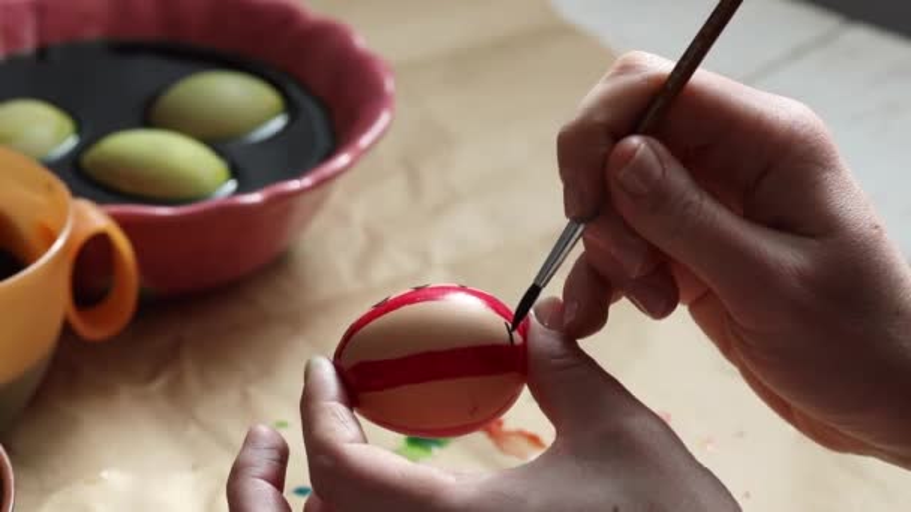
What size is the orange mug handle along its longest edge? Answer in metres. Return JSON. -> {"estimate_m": 0.048}
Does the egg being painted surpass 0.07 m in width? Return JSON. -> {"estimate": false}
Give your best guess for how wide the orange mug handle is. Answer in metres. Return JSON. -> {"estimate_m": 0.024}
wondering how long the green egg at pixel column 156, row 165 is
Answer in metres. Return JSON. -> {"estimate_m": 0.056}
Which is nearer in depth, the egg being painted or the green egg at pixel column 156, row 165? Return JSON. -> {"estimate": "egg being painted"}
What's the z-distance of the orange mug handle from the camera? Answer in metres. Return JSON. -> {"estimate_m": 0.610}
